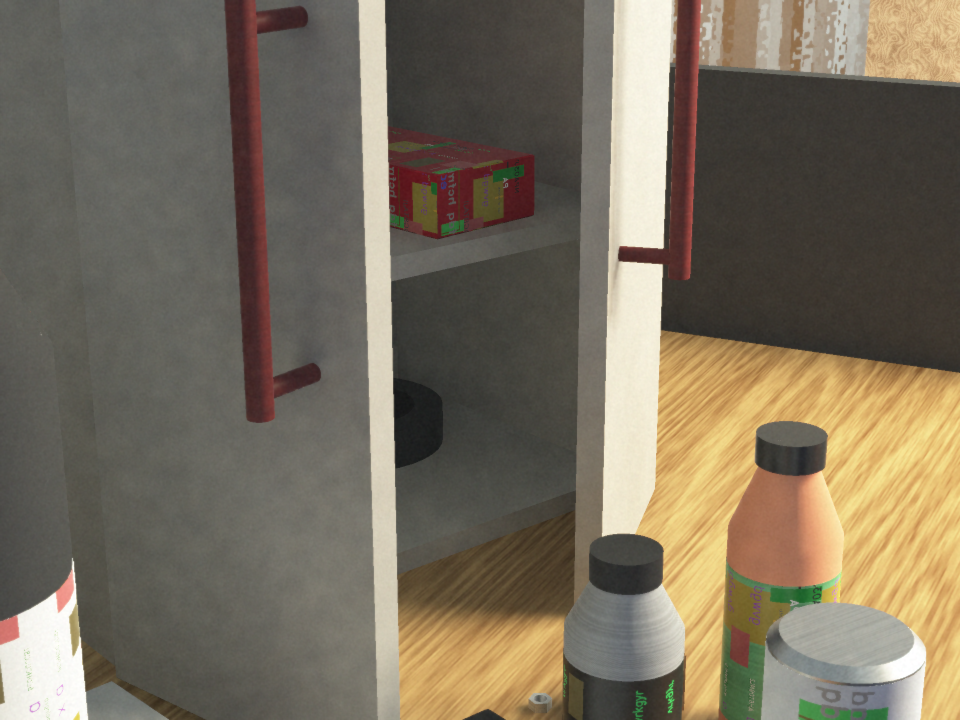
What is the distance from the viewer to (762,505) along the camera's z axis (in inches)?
27.12

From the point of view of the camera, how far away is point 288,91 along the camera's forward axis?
61.3cm

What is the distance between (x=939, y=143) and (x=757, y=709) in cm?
58.7

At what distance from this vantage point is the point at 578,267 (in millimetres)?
990

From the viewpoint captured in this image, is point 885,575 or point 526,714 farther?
point 885,575

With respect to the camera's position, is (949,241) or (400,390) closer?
(400,390)

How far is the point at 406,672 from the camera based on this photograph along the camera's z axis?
794mm

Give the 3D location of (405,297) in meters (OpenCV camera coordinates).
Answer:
(-0.052, -0.043, 1.134)

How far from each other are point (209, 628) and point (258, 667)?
0.03m

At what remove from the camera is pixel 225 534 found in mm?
705

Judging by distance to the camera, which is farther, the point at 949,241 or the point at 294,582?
the point at 949,241

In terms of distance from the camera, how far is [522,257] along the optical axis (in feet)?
3.37

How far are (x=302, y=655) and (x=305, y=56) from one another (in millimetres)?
254

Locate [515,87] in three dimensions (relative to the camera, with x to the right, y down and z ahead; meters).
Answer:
(0.022, -0.167, 0.999)

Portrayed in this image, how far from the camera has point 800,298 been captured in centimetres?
124.7

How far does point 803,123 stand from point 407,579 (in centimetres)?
51.4

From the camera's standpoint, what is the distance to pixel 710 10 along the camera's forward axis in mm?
4242
